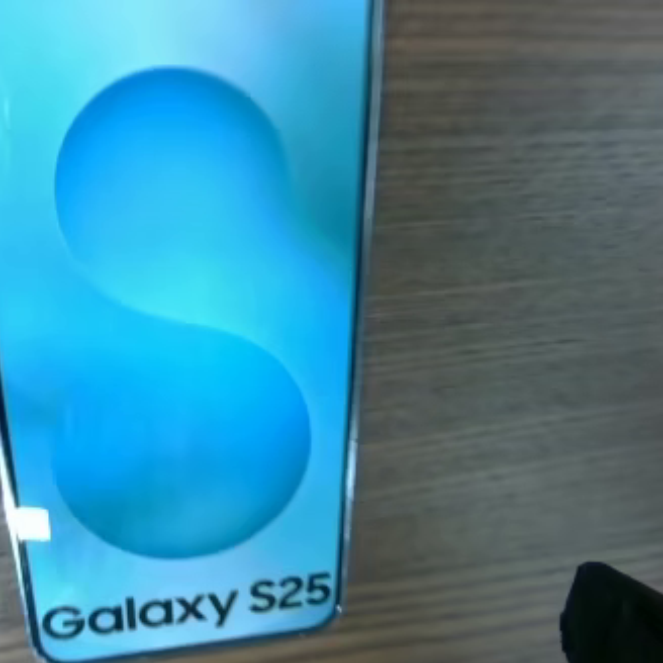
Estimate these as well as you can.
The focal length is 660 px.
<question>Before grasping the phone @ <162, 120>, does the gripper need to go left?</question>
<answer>yes</answer>
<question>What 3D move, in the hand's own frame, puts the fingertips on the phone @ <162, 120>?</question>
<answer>left by 0.5 inches; up by 2.4 inches; forward by 1.5 inches</answer>
